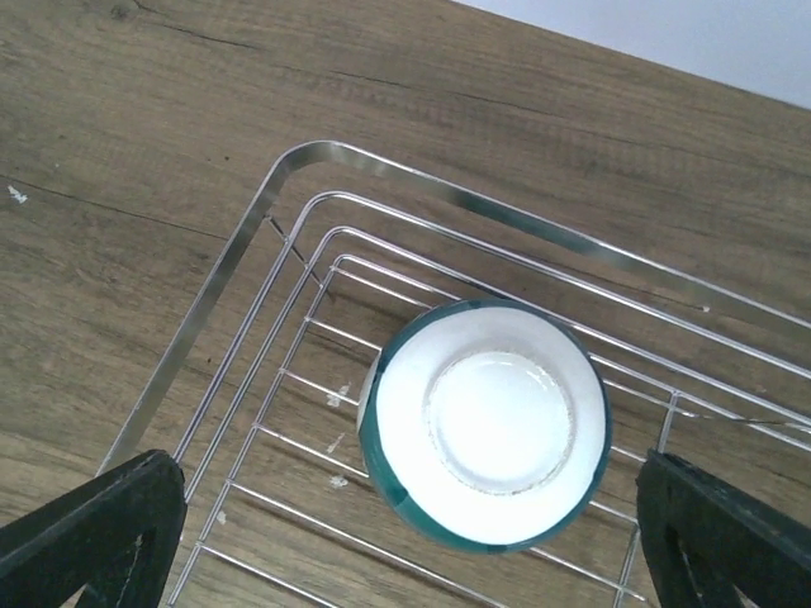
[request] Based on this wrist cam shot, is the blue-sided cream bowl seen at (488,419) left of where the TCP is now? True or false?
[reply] False.
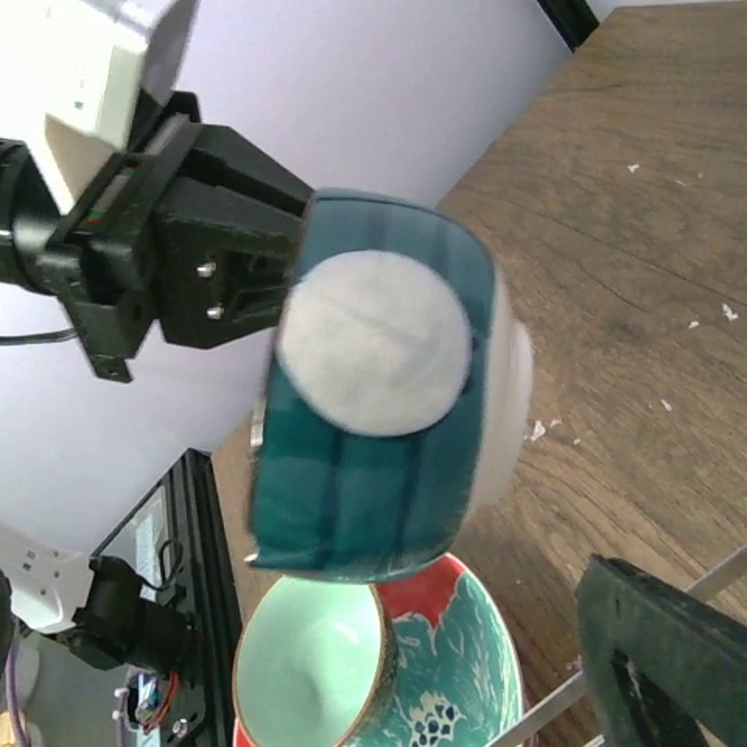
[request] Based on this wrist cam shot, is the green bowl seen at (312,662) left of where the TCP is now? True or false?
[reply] False.
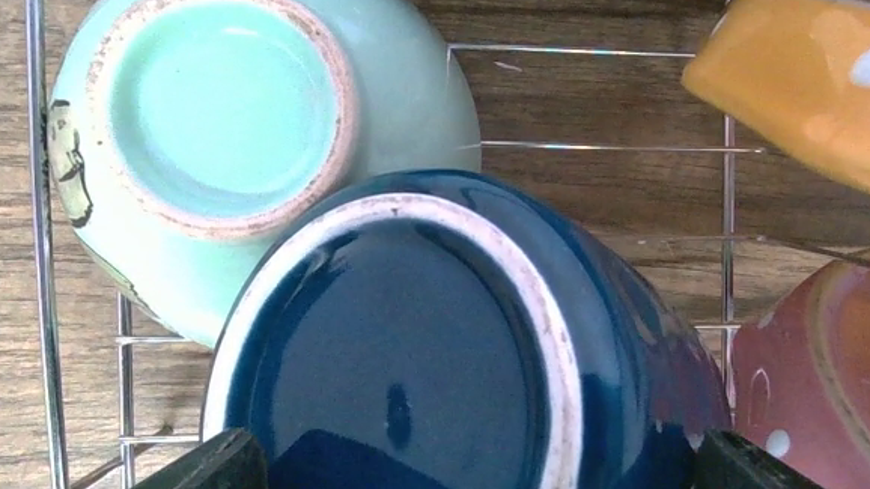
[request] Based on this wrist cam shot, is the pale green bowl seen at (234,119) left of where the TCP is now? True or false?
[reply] True.
